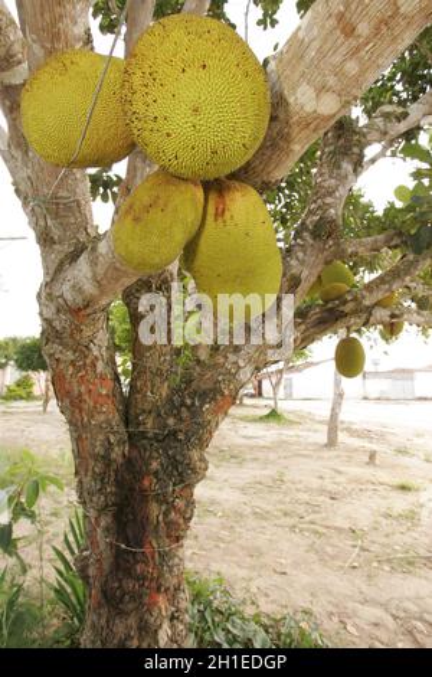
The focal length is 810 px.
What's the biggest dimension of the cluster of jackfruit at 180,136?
76 cm
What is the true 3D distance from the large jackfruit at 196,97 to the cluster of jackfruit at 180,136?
10 cm
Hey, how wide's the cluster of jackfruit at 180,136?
53 cm
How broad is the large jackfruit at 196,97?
34 cm
